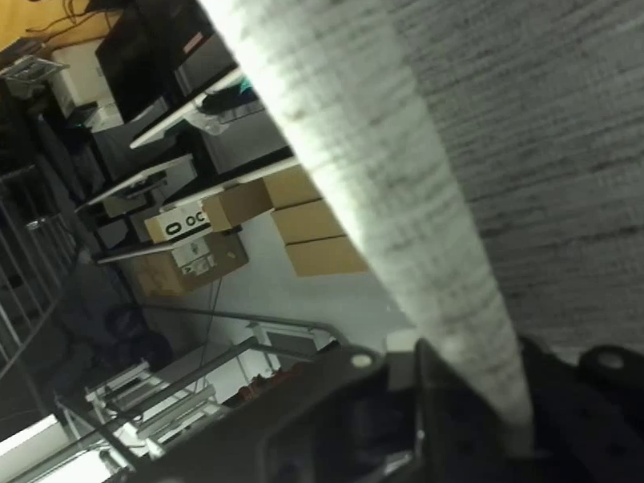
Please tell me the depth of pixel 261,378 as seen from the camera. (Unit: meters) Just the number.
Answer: 2.90
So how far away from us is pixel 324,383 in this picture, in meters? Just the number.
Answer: 0.11
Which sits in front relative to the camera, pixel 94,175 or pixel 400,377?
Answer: pixel 400,377
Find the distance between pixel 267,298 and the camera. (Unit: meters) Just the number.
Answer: 3.22
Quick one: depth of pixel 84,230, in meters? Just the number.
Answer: 4.08
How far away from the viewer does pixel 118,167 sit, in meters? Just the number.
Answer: 3.97
